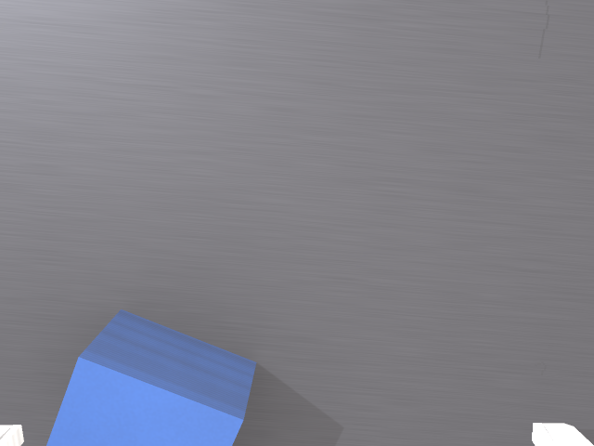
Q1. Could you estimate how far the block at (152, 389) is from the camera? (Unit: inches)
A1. about 4.4 in

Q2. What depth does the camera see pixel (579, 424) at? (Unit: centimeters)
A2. about 13.8 cm

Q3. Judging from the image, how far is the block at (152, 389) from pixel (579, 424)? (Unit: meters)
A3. about 0.104 m

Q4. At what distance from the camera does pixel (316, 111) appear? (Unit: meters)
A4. about 0.123 m

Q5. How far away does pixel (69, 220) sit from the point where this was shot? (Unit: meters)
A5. about 0.131 m

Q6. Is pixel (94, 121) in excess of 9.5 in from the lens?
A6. no

